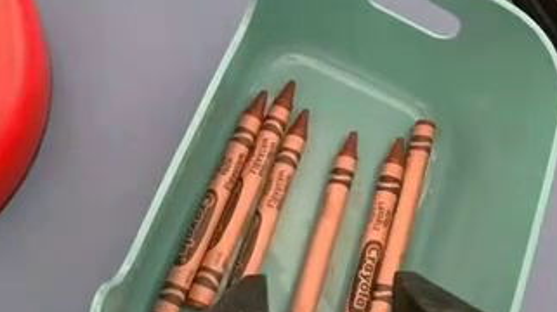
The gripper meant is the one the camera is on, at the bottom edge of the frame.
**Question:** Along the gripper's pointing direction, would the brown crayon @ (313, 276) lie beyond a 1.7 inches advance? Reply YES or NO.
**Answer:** YES

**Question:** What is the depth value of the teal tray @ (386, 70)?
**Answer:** 8.6 inches

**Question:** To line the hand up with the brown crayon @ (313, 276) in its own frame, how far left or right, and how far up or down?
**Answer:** right by 0.1 inches / down by 1.4 inches

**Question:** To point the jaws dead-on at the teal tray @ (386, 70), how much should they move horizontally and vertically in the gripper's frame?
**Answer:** right by 1.2 inches / up by 1.2 inches

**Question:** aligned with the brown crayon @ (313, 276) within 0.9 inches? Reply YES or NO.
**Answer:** NO

